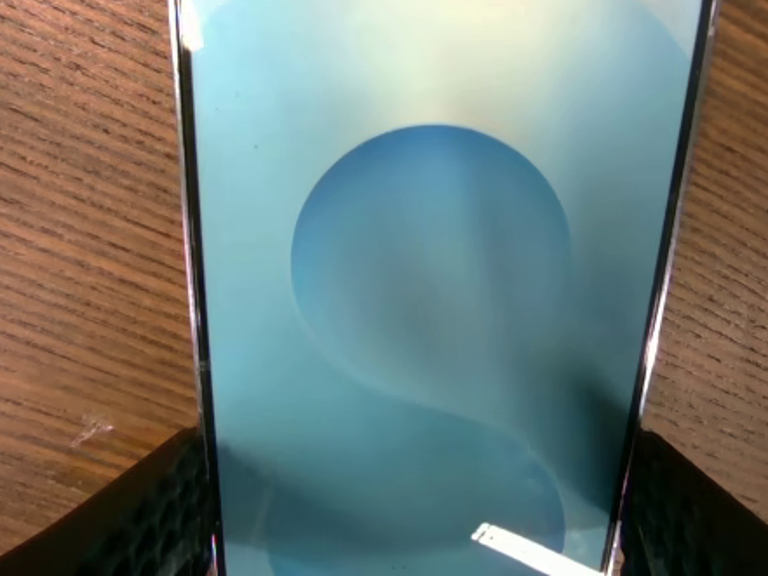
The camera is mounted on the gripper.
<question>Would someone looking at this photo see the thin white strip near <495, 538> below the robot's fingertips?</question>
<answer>Yep.</answer>
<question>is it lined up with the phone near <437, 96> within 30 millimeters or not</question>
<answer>nope</answer>
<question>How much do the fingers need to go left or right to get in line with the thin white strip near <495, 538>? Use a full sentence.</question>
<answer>The left-right offset of the thin white strip near <495, 538> with respect to the end effector is 1.4 centimeters right.</answer>
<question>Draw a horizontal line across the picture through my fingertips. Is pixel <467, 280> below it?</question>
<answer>Nope.</answer>
